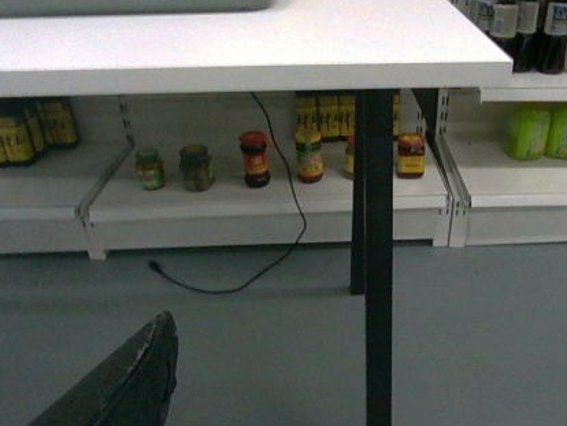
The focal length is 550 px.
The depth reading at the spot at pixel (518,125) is 1.4 m.
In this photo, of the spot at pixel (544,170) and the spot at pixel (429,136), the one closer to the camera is the spot at pixel (544,170).
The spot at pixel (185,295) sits 1.4 m from the camera.
